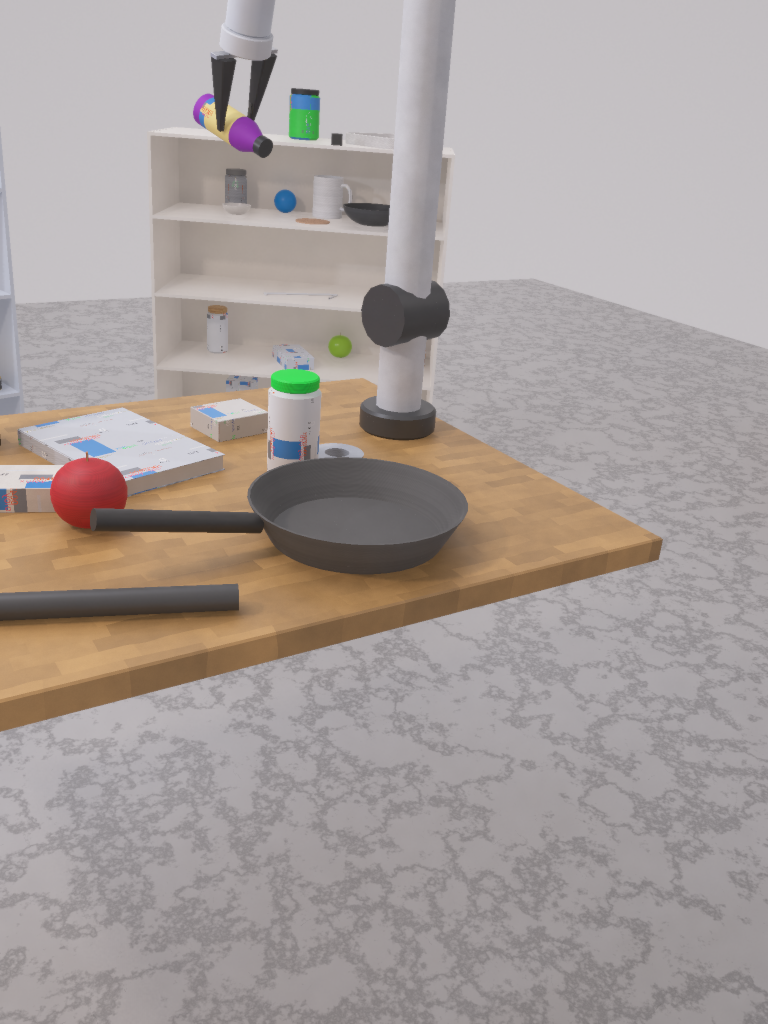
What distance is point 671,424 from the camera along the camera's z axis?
4105 mm

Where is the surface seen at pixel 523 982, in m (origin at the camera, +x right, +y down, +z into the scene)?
(0.213, 0.718, 1.474)

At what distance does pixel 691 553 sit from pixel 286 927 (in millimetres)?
1849

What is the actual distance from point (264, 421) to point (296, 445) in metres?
0.193

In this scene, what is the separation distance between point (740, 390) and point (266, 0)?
3.826 metres

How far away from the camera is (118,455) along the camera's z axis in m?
1.179

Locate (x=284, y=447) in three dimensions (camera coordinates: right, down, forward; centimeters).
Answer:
(-12.0, -7.8, 116.5)

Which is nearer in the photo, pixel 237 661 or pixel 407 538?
pixel 237 661

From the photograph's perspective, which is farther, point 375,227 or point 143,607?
point 375,227

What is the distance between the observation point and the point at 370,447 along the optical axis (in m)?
1.327

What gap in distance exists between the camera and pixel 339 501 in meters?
1.139

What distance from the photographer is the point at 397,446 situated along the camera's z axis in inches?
52.67

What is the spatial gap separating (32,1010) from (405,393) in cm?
102.4

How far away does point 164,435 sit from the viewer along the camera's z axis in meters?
1.254

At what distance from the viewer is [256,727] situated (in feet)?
6.575

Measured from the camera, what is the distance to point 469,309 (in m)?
5.975

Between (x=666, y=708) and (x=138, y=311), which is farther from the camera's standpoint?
(x=138, y=311)
